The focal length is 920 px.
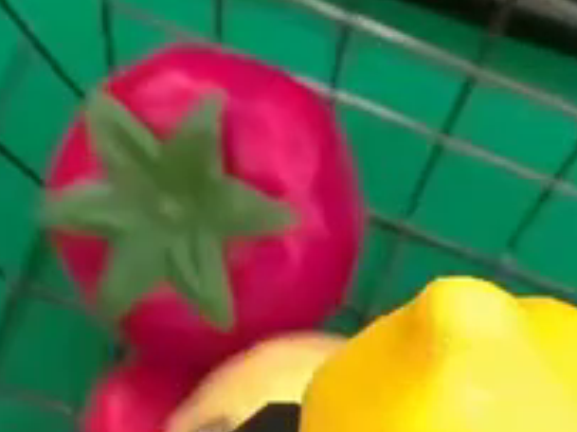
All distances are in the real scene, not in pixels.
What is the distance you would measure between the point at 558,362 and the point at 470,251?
0.537 feet

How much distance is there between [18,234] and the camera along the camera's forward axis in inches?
9.77

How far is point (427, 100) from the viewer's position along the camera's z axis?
0.852 feet

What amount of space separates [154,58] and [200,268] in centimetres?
4.6

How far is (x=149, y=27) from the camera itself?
0.862 feet

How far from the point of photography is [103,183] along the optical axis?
0.188 meters

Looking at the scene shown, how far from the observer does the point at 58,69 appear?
9.87 inches

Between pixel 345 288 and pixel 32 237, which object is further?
pixel 32 237

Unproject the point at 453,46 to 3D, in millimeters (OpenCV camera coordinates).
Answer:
(47, -48, 263)

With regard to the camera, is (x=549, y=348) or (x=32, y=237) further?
(x=32, y=237)

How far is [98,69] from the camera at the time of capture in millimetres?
260

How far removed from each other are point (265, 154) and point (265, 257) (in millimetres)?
20

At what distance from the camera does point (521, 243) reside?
0.817 feet

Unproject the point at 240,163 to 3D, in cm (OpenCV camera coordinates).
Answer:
(-0.9, -1.0, 18.5)

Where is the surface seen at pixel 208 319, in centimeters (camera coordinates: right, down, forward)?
(-1.5, 2.1, 18.7)

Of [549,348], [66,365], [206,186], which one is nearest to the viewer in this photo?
[549,348]

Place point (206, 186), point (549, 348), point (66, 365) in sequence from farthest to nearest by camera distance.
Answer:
1. point (66, 365)
2. point (206, 186)
3. point (549, 348)

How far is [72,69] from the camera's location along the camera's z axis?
260mm

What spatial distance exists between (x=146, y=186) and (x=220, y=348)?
3.5cm

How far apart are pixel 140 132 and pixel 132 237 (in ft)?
0.068

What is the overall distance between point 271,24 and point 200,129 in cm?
9.5

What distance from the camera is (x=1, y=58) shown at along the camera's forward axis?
0.261m
